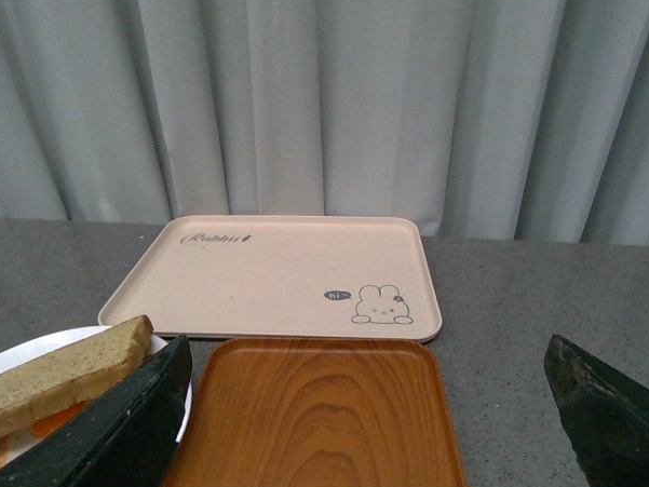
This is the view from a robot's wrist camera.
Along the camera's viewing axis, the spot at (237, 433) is 356 mm out.
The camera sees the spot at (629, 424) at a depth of 75 mm.
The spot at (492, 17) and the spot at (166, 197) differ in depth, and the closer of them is the spot at (492, 17).
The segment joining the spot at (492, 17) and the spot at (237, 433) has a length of 528 mm.
